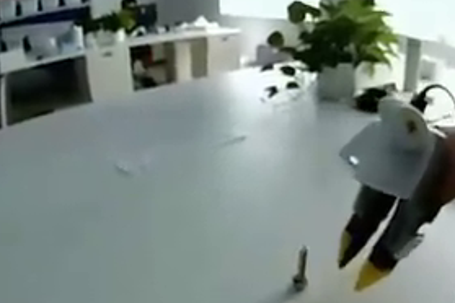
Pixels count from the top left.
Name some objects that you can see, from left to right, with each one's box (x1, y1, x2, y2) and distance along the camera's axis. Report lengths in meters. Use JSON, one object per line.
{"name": "white cabinet", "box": [85, 42, 134, 103], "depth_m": 2.959}
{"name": "white cabinet", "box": [163, 41, 194, 83], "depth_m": 3.526}
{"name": "white cabinet", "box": [192, 34, 241, 77], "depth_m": 3.332}

